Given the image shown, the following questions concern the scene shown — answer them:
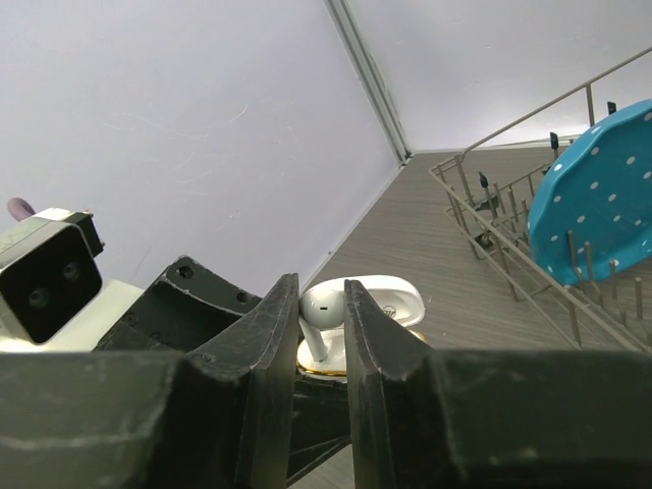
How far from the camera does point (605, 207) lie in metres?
0.37

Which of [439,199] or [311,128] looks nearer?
[439,199]

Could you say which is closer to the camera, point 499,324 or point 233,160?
point 499,324

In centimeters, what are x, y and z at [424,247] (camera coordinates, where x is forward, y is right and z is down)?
(65.5, 15.9, 0.5)

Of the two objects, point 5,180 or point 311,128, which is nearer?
point 5,180

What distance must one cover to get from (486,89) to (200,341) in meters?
0.73

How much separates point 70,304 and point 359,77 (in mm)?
787

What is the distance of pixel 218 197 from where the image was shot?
2.213ft

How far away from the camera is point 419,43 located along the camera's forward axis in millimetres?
749

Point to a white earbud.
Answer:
(326, 304)

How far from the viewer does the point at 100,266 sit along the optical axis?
0.57m

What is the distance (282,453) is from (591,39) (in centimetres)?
72.6

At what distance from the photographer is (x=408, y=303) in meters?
0.16

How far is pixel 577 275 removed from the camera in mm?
407

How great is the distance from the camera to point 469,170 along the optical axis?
75.0 cm

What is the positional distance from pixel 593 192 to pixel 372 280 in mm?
305

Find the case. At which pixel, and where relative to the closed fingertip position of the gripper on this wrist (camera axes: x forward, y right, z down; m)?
[392,297], offset (0.007, 0.028, 0.003)

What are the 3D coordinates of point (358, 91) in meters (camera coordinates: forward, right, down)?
(0.848, 0.065, -0.326)

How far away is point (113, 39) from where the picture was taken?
542 mm
